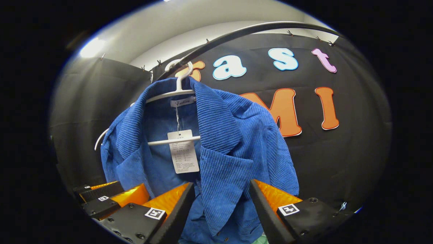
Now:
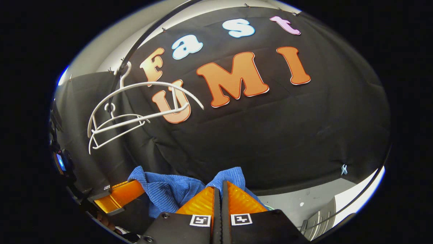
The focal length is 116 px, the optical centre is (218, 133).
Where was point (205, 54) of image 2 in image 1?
[247, 81]
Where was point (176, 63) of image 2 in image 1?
[216, 83]
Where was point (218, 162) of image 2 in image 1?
hidden
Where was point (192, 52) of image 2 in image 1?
[234, 76]
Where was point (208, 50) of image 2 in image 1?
[250, 78]
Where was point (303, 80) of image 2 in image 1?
[332, 125]
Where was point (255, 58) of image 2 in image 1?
[295, 97]
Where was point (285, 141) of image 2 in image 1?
[302, 184]
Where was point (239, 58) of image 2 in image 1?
[280, 95]
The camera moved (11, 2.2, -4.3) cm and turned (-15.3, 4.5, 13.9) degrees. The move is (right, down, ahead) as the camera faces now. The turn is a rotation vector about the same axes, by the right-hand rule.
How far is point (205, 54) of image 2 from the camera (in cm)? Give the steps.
Match in image 1: (247, 81)
Lens distortion: too large to triangulate
Estimated depth ≈ 57.4 cm
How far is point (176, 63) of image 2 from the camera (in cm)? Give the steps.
Match in image 1: (216, 83)
Lens distortion: too large to triangulate
Estimated depth ≈ 63.0 cm
